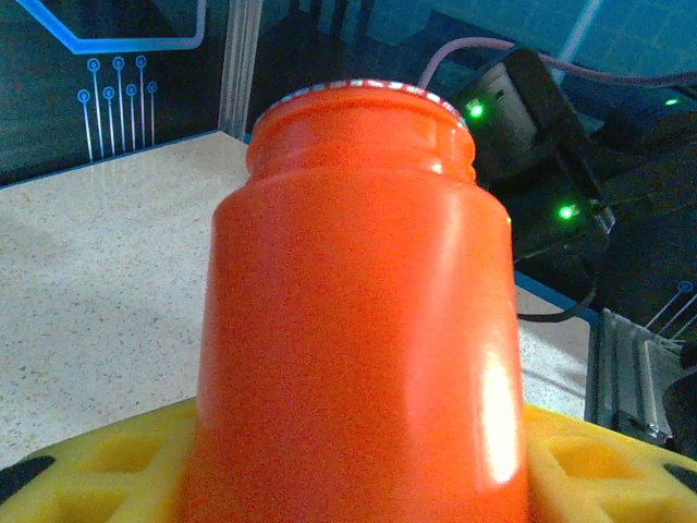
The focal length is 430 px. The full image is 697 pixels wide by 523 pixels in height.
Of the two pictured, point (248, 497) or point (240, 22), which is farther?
point (240, 22)

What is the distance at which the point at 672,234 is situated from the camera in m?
0.560

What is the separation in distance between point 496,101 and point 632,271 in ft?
1.619

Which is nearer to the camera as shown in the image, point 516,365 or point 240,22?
point 516,365

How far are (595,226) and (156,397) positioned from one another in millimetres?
350

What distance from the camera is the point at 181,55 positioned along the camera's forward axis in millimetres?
664

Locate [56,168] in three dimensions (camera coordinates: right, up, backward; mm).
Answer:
(-402, 127, -576)

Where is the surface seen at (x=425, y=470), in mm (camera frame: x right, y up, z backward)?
(9, -25, -51)

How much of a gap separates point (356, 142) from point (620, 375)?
1.959 feet

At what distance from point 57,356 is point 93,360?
0.028 metres

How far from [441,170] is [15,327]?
436 mm

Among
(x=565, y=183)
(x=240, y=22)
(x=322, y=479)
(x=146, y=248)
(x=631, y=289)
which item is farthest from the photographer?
(x=240, y=22)

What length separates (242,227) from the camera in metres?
0.060

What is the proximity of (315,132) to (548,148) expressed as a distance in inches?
8.93

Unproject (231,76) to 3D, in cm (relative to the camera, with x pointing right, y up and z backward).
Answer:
(-21.0, 33.0, -75.6)

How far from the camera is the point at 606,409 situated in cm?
47.5

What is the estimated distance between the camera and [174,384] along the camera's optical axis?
36.5cm

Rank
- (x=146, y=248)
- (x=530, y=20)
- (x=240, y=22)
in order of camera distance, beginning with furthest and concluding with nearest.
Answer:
(x=240, y=22) → (x=530, y=20) → (x=146, y=248)

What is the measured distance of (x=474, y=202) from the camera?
0.062 m

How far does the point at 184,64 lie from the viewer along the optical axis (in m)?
0.679

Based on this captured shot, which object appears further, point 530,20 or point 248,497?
point 530,20

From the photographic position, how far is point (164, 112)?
27.28 inches

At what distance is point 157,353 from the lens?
0.384 m
